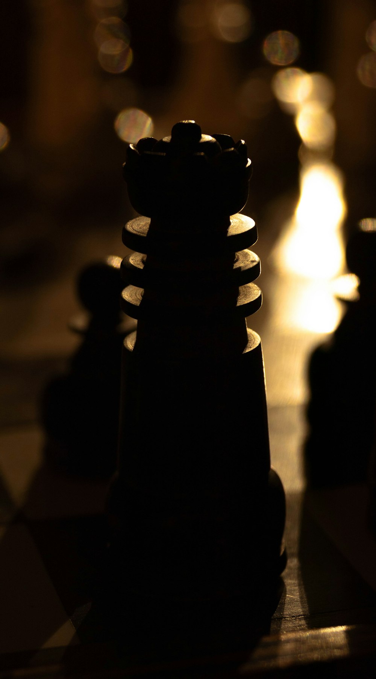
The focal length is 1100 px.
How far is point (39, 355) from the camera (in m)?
0.281
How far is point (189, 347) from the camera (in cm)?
20.1
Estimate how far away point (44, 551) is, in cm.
21.8
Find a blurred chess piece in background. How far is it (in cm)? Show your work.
Pixel: (88, 380)
Edge pixels: (76, 474), (106, 258)
Apparent span = sqrt((106 - 76)^2 + (474 - 258)^2) = 218 px
True span ≈ 4.7 cm
Distance from the camera = focal length * true span / apparent span = 1100 * 4.7 / 218 = 23.7 cm
